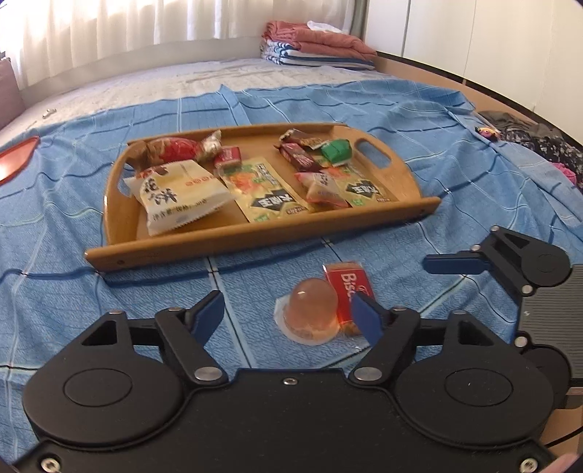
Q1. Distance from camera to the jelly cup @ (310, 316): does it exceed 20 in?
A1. nope

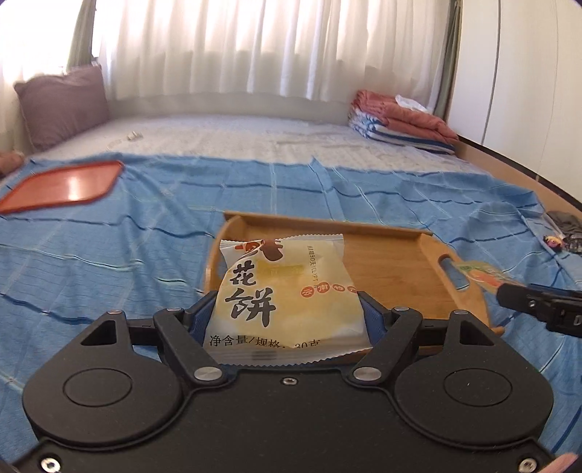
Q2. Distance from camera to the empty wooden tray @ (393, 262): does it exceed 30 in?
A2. nope

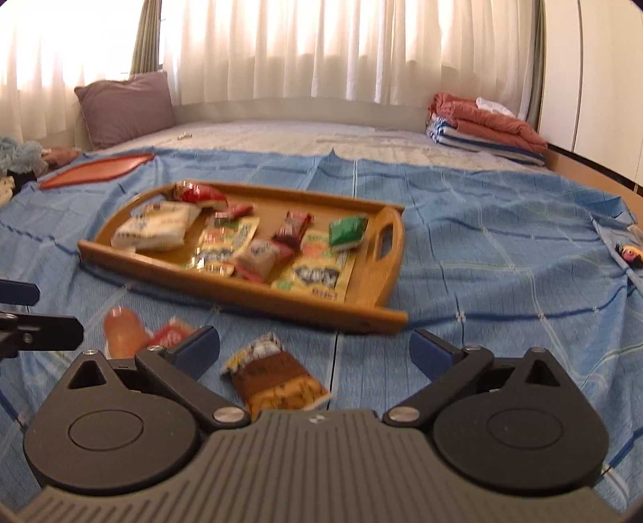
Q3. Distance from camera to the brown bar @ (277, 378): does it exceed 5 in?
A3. yep

